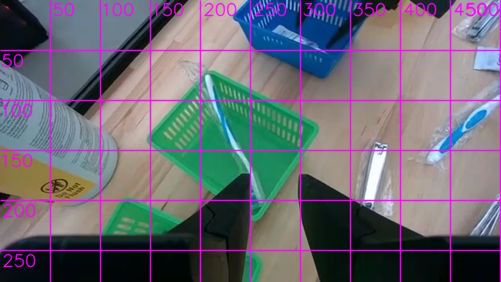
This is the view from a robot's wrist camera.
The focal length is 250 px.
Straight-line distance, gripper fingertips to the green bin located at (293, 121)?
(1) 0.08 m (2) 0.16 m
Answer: (2) 0.16 m
